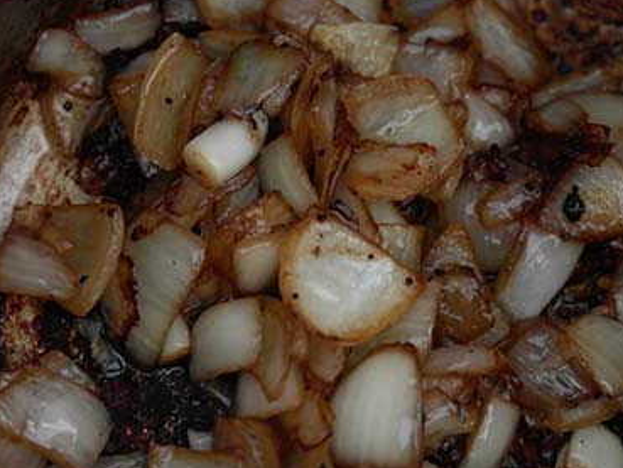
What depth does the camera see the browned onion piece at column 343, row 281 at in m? Around 0.400m.
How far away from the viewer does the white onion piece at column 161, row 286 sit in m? Depth: 0.414m.
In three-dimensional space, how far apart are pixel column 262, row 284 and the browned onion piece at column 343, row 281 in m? Roughly 0.023m.
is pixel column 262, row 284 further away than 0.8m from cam no
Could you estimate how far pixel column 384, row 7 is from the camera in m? 0.453m.
